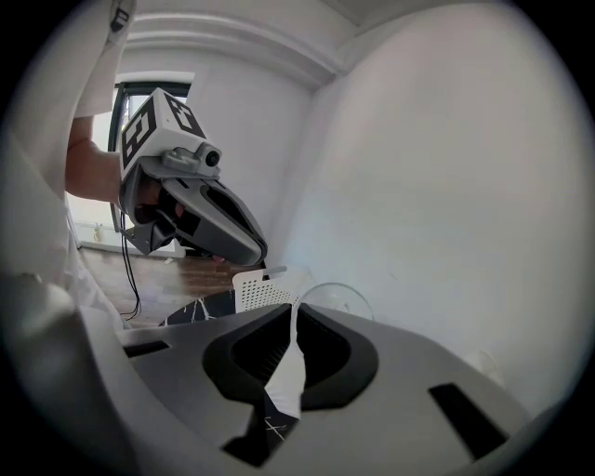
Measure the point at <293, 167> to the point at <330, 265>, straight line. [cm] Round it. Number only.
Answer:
95
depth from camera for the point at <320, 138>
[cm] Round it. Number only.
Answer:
88
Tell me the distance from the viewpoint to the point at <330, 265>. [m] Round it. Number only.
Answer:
0.71
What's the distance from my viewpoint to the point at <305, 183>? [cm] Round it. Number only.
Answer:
100
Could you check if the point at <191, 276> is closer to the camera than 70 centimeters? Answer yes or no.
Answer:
no
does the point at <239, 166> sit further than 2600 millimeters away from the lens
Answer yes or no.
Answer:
no
